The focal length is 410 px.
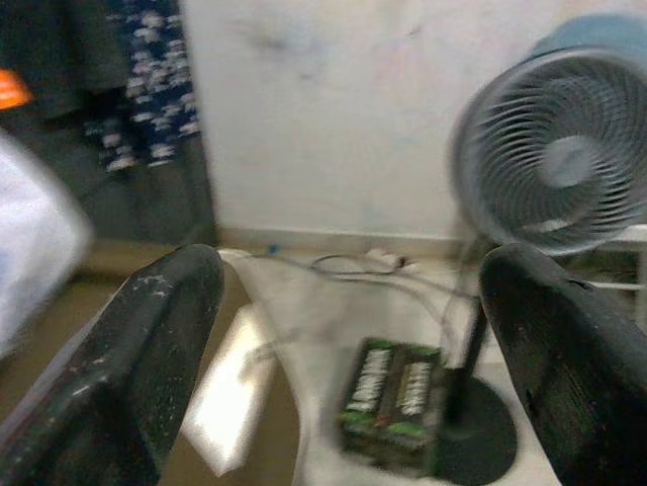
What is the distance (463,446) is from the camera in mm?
877

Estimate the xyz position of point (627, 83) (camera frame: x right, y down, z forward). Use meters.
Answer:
(0.356, -0.189, 0.485)

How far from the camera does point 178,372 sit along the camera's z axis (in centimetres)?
7.3

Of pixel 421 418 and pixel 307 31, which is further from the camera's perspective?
pixel 307 31

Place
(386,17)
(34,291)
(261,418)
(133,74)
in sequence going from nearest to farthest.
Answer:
(34,291) → (261,418) → (133,74) → (386,17)

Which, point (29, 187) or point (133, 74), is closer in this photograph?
point (29, 187)

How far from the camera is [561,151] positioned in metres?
0.499

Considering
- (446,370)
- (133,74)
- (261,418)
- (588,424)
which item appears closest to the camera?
(588,424)

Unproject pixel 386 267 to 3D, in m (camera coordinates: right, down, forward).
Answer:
(0.205, 0.082, 1.397)

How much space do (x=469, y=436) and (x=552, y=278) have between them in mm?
954

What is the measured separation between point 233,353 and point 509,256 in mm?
218

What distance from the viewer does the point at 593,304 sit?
2.64 inches

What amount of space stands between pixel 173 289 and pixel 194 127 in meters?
1.091

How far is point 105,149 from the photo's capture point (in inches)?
32.86

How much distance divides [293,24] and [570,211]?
3.079 feet

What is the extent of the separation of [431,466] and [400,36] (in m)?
1.069

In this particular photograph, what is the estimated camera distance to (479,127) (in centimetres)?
50.0

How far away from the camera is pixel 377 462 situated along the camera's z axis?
0.840 m

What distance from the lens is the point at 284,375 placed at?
1.116 feet

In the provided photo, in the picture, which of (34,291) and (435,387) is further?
(435,387)

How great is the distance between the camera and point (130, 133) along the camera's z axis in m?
0.837

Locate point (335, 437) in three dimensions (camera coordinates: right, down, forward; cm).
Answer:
(2.0, 43.0, 91.2)

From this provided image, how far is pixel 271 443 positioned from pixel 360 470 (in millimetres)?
653
